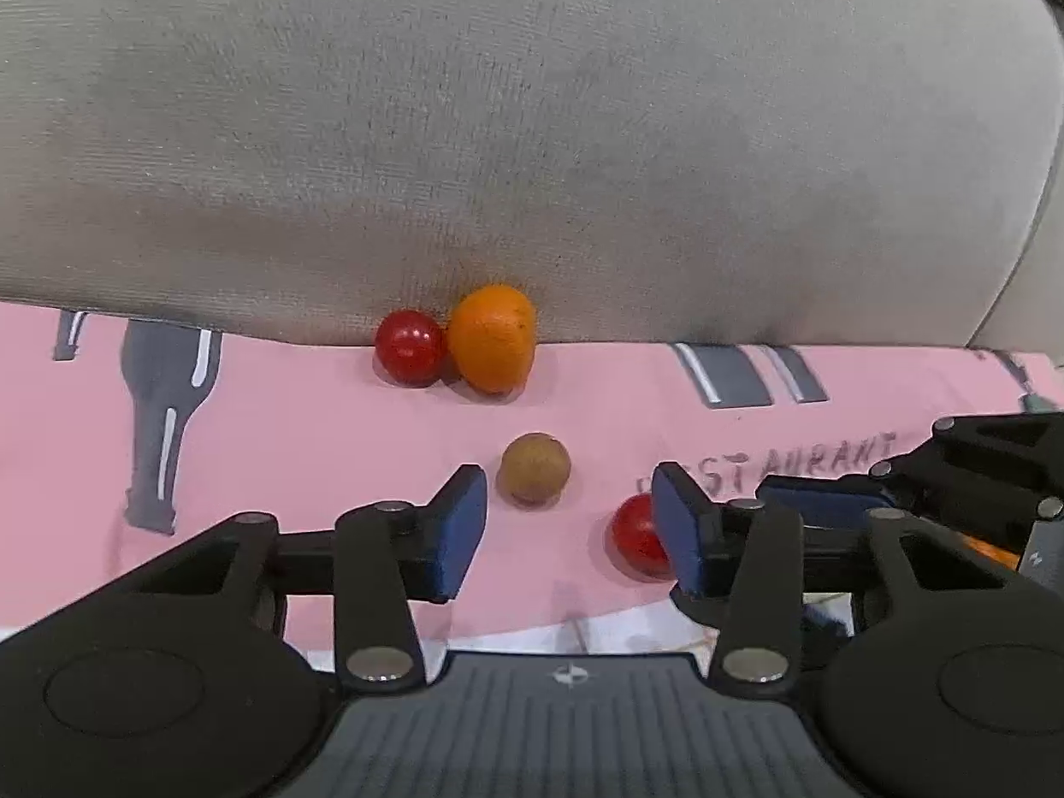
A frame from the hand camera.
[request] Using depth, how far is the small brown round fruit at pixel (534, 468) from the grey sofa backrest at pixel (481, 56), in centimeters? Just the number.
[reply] 15.2
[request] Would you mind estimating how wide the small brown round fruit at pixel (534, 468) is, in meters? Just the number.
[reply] 0.026
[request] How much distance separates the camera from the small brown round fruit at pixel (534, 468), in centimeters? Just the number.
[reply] 22.6
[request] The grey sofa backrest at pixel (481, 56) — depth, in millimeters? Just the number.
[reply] 218
